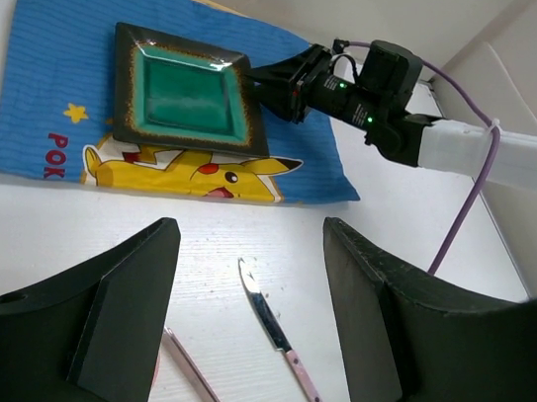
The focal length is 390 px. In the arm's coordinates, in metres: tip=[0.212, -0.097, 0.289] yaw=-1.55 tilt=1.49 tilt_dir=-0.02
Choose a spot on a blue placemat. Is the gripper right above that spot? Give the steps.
Blue placemat: pixel (57, 90)
Spot straight below the gripper: (120, 352)
Offset right in the image ≈ -0.129 m
Offset up in the image ≈ 0.278 m
Image right, in the arm's axes = (cos(yaw), sin(yaw)) = (cos(-1.55), sin(-1.55)) = (0.021, -1.000)
Image up, in the arm's axes = (-sin(yaw), cos(yaw)) = (1.000, 0.021)
Move = offset right · image right + offset up · image up = -0.129 · (0.021, -1.000) + 0.278 · (1.000, 0.021) = (0.275, 0.135) m
Target = tip + move = (0.212, -0.097) + (0.275, 0.135) = (0.487, 0.038) m
Distance to move = √(0.275² + 0.135²) = 0.306 m
Lined up (within 0.02 m)? 0.306 ≥ 0.02, so no
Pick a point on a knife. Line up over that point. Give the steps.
Knife: pixel (266, 317)
Spot straight below the gripper: (120, 352)
Offset right in the image ≈ 0.154 m
Offset up in the image ≈ 0.049 m
Image right, in the arm's axes = (cos(yaw), sin(yaw)) = (cos(-1.55), sin(-1.55)) = (0.021, -1.000)
Image up, in the arm's axes = (-sin(yaw), cos(yaw)) = (1.000, 0.021)
Move = offset right · image right + offset up · image up = 0.154 · (0.021, -1.000) + 0.049 · (1.000, 0.021) = (0.052, -0.153) m
Target = tip + move = (0.212, -0.097) + (0.052, -0.153) = (0.264, -0.250) m
Distance to move = √(0.052² + (-0.153)²) = 0.162 m
Lined up already (within 0.02 m)? 0.162 ≥ 0.02, so no
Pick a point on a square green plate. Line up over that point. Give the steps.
Square green plate: pixel (183, 92)
Spot straight below the gripper: (120, 352)
Offset right in the image ≈ 0.018 m
Offset up in the image ≈ 0.342 m
Image right, in the arm's axes = (cos(yaw), sin(yaw)) = (cos(-1.55), sin(-1.55)) = (0.021, -1.000)
Image up, in the arm's axes = (-sin(yaw), cos(yaw)) = (1.000, 0.021)
Move = offset right · image right + offset up · image up = 0.018 · (0.021, -1.000) + 0.342 · (1.000, 0.021) = (0.342, -0.011) m
Target = tip + move = (0.212, -0.097) + (0.342, -0.011) = (0.554, -0.108) m
Distance to move = √(0.342² + (-0.011)²) = 0.342 m
Lined up already (within 0.02 m)? 0.342 ≥ 0.02, so no
